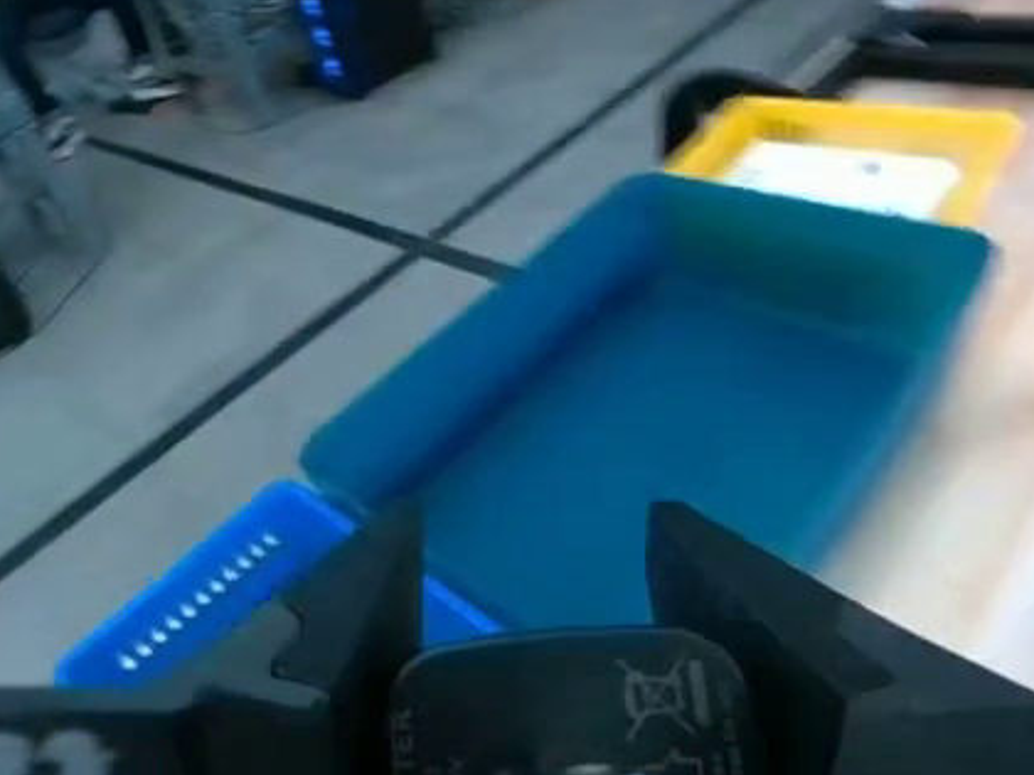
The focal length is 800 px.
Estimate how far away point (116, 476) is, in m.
1.860
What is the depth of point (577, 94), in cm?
281.5
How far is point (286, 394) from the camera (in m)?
1.923
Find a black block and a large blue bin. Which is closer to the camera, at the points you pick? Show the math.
Black block: pixel (567, 736), depth ≈ 6.7 cm
Large blue bin: pixel (665, 419), depth ≈ 39.0 cm
Depths: 6.7 < 39.0
Closer to the camera: black block
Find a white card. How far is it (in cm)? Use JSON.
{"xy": [848, 178], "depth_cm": 44.1}
